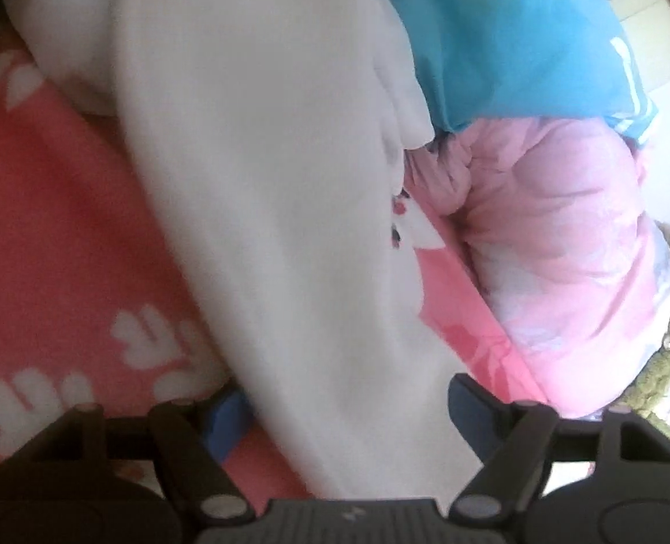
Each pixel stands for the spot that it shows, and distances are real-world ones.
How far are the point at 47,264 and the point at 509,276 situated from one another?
39.7 centimetres

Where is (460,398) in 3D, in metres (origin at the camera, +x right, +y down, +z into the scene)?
(0.039, 0.040, 0.128)

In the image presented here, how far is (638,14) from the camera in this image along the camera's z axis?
1429 millimetres

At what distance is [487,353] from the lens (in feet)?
1.24

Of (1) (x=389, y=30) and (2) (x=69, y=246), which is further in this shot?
(1) (x=389, y=30)

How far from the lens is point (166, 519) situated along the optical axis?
5.5cm

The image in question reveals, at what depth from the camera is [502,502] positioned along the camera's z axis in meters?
0.06

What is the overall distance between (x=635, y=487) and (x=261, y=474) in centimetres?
11.7

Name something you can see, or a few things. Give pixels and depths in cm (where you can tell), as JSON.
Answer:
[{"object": "pink quilt", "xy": [568, 232], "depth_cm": 37.2}, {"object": "cream-white garment", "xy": [262, 145]}, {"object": "red-pink flowered blanket", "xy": [2, 243], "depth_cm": 10.1}]

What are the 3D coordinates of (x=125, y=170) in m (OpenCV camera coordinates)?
(-0.077, -0.038, 0.143)

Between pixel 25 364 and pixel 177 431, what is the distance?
0.05m

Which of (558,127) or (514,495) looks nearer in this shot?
(514,495)

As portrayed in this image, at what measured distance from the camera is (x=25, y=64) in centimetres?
11.7

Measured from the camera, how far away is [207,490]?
6.5cm

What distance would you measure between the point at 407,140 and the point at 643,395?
1.519 ft

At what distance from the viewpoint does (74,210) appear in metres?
0.13

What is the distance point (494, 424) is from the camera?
4.15 inches

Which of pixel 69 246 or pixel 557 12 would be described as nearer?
pixel 69 246
